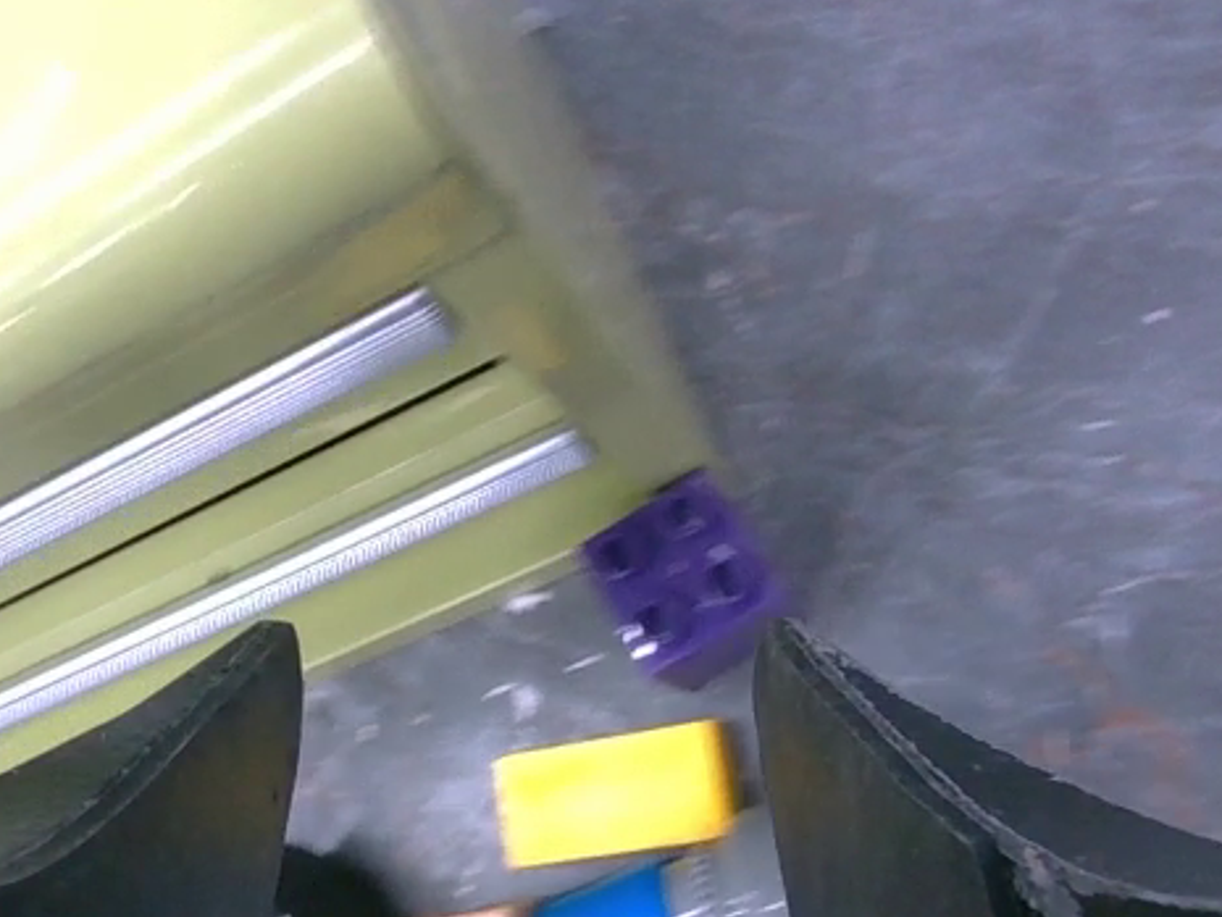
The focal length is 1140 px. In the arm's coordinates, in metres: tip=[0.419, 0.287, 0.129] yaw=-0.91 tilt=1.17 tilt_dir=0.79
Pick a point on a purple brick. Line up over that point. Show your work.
Purple brick: pixel (679, 571)
Spot straight below the gripper: (673, 714)
Offset right in the picture: about 0.007 m
Offset up in the picture: about 0.026 m
Picture right, in the arm's axes = (cos(yaw), sin(yaw)) = (cos(-0.91), sin(-0.91)) = (0.614, -0.790)
Picture up, in the arm's axes = (-sin(yaw), cos(yaw)) = (0.790, 0.614)
Move = offset right * picture right + offset up * picture up = 0.007 * (0.614, -0.790) + 0.026 * (0.790, 0.614) = (0.025, 0.010) m
Goal = tip + move = (0.419, 0.287) + (0.025, 0.010) = (0.444, 0.297) m
Distance to move = sqrt(0.025^2 + 0.010^2) = 0.027 m
Lined up before the move (within 0.02 m)? 0.027 >= 0.02, so no
